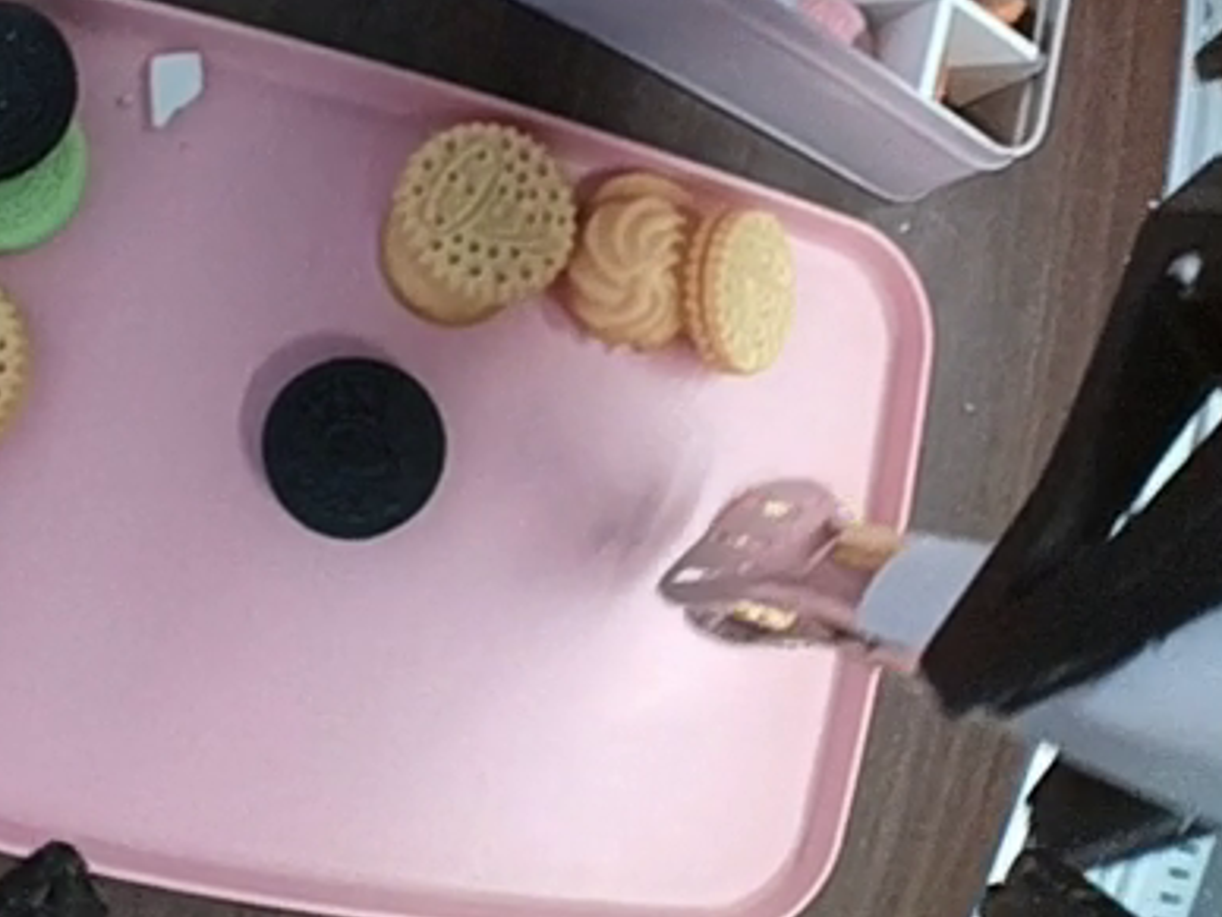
> Do you know how wide the black cookie at (351, 436) is in inches?
Around 1.8 inches across.
> I'd like the distance from the camera to the tray at (448, 723). In inches, please.
The tray at (448, 723) sits about 10.7 inches away.
> Compute the norm of the vector from the black cookie at (351, 436) to the tray at (448, 723). In inches, please.
It comes to 3.2 inches.
